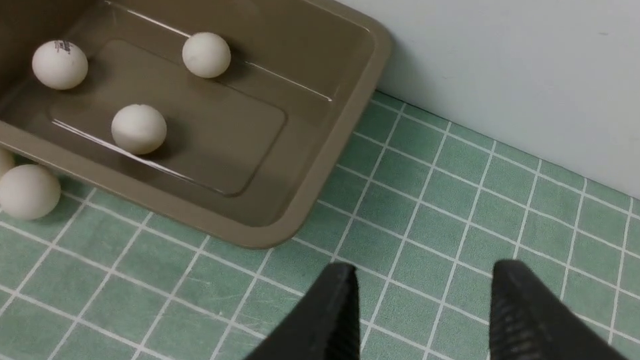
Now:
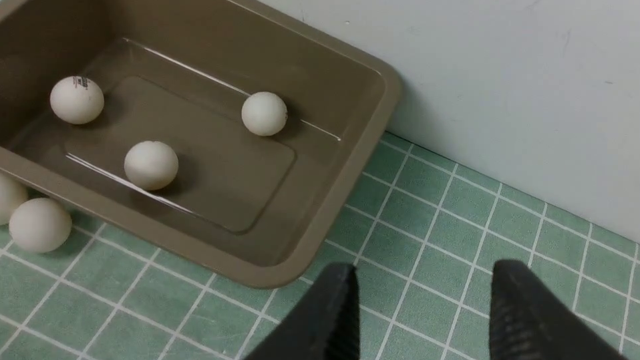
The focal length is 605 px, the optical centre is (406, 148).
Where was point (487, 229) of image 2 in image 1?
[481, 187]
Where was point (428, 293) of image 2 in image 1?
[423, 251]
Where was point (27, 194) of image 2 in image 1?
[14, 161]
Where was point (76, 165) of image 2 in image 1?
[63, 131]
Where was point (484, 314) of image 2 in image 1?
[480, 271]
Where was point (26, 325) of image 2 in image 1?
[19, 292]
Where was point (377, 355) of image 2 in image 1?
[373, 312]
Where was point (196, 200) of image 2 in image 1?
[187, 164]
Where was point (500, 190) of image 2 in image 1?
[494, 148]
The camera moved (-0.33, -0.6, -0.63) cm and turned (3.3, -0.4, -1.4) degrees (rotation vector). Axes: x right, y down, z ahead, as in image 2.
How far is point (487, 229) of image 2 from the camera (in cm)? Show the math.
In image 1: (481, 187)
Lens distortion: small
With the camera's turn undone = (481, 187) rotated by (-3.3, 0.4, 1.4) degrees = (484, 224)
Disparity in y = 224 - 229 = -5 px, too small to triangulate
Depth ≈ 57.0 cm
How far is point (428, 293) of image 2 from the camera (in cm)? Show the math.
In image 1: (423, 251)
Lens distortion: small
With the camera's turn undone = (423, 251) rotated by (-3.3, 0.4, 1.4) degrees = (424, 288)
Disparity in y = 288 - 293 = -5 px, too small to triangulate
Depth ≈ 51.8 cm
